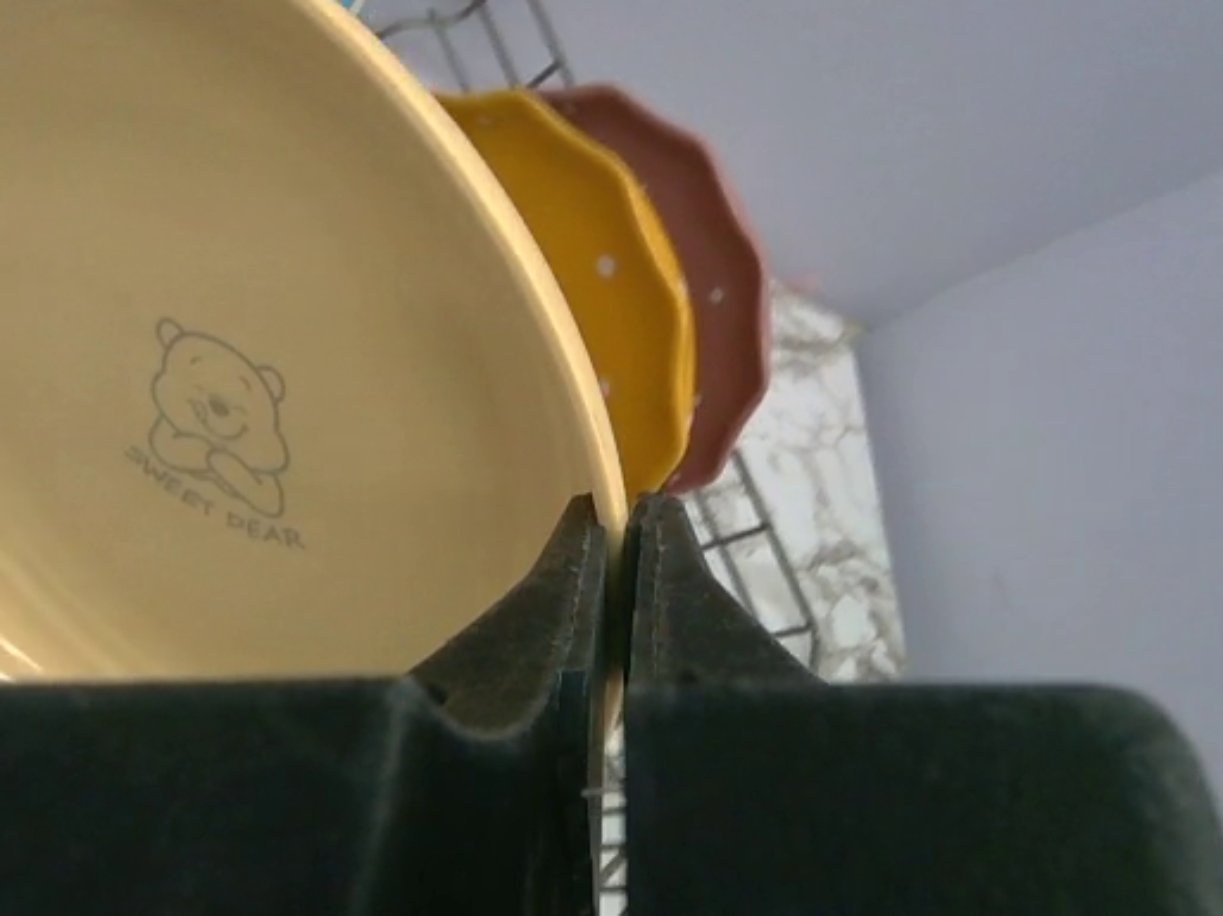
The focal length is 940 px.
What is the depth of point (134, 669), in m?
0.19
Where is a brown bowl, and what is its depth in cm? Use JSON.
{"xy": [669, 160], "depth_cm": 37.8}
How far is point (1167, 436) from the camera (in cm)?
67.0
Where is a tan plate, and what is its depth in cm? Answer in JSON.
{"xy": [255, 412], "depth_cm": 16.4}
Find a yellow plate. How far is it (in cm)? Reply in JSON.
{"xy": [588, 215], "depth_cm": 34.1}
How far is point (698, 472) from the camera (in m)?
0.40
